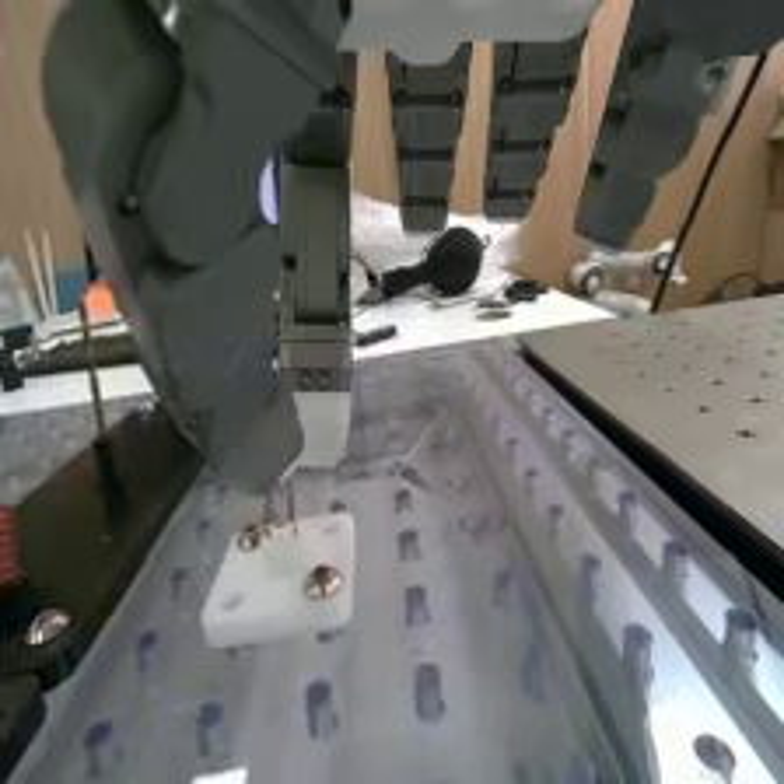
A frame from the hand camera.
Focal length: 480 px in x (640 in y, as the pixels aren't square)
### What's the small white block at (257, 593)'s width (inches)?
1.6 inches.

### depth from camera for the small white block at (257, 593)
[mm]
132 millimeters.

